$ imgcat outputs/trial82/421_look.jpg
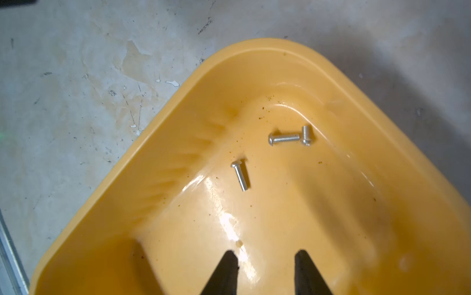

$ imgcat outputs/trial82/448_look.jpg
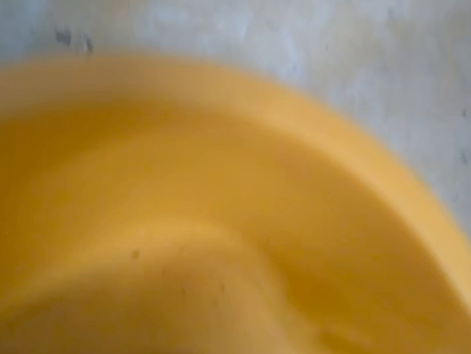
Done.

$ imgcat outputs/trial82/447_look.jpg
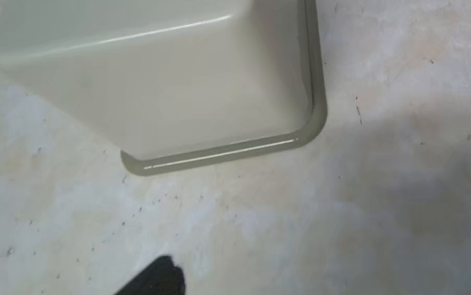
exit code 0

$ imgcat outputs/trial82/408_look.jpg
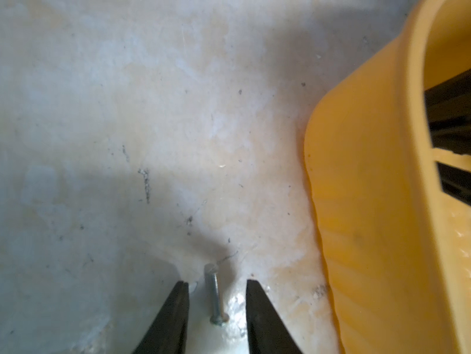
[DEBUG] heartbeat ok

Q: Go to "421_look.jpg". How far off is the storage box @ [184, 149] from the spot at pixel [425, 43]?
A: 0.182 m
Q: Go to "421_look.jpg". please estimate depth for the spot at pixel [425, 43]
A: 0.123 m
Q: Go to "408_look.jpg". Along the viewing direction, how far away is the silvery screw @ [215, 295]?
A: 0.100 m
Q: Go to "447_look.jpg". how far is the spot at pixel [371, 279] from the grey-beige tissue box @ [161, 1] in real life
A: 0.151 m
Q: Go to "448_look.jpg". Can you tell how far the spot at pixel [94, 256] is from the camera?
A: 0.094 m
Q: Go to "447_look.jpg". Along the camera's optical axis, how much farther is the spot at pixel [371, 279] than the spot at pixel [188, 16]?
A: 0.035 m
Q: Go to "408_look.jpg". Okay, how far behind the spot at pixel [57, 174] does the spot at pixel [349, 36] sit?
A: 0.062 m
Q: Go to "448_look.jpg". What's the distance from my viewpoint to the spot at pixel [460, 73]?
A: 0.124 m
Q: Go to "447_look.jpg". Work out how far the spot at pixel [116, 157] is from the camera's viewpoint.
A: 0.252 m
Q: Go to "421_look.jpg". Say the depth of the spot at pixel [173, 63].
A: 0.185 m
